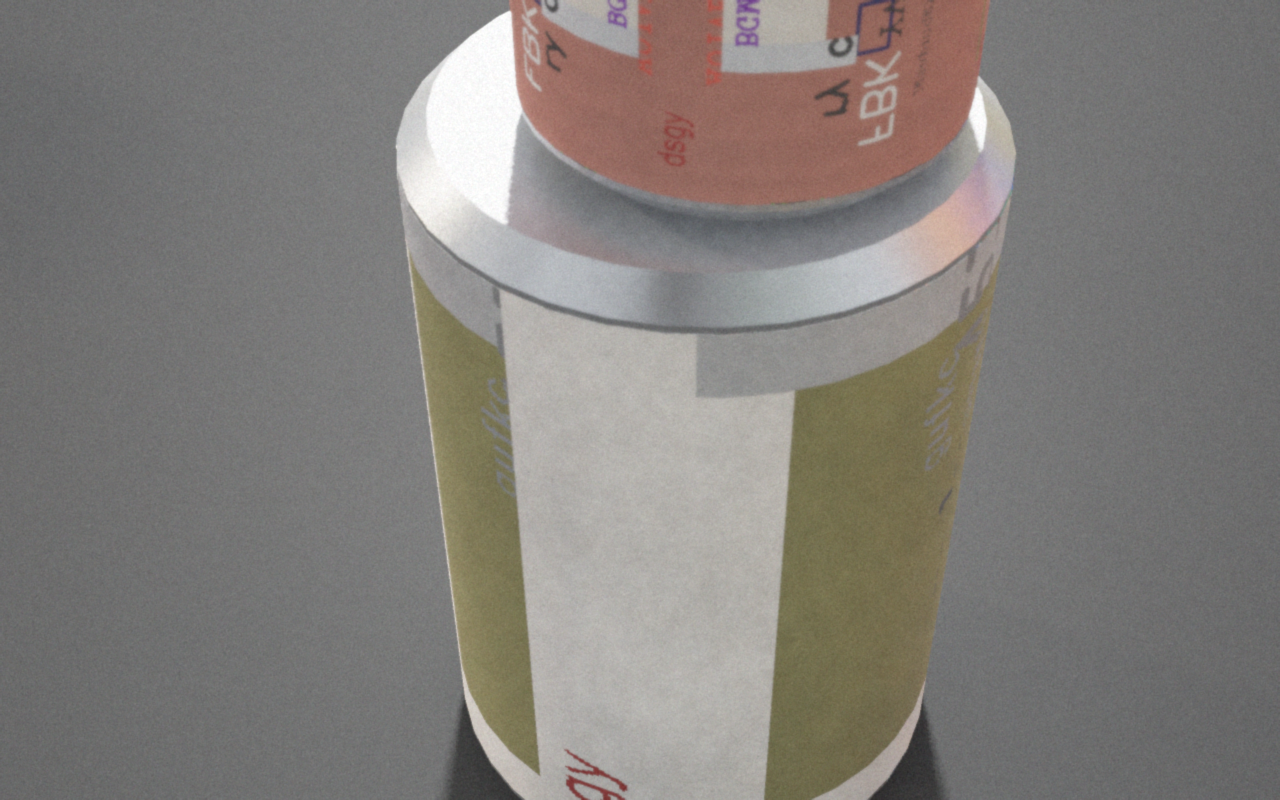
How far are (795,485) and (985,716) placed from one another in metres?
0.094

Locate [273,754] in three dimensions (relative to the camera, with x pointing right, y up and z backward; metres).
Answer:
(-0.058, -0.056, -0.258)

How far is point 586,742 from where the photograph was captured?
224 millimetres

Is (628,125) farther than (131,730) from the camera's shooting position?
No

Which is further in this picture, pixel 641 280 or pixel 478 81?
pixel 478 81

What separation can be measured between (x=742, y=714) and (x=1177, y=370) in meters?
0.151

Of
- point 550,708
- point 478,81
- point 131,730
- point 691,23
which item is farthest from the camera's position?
point 131,730

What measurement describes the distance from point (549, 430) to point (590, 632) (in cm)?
3.4

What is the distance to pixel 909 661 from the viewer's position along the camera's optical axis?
0.230 m

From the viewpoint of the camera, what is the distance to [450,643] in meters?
0.274

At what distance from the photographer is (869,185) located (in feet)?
0.564

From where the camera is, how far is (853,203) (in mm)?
179

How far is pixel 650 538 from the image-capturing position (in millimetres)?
192

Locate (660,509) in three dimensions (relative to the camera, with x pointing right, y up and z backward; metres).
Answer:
(0.002, -0.013, -0.189)

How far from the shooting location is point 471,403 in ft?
0.637

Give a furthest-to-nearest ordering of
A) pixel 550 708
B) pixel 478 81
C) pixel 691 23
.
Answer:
pixel 550 708
pixel 478 81
pixel 691 23

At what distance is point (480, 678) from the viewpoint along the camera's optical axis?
237 millimetres

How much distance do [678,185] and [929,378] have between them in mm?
40

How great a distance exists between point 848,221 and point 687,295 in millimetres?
21

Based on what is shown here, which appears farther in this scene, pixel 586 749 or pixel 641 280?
pixel 586 749

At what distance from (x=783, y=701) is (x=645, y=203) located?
0.073 meters

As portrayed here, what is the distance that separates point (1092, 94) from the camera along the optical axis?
0.399 m

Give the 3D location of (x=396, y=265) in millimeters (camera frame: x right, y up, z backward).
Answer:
(-52, 29, -351)
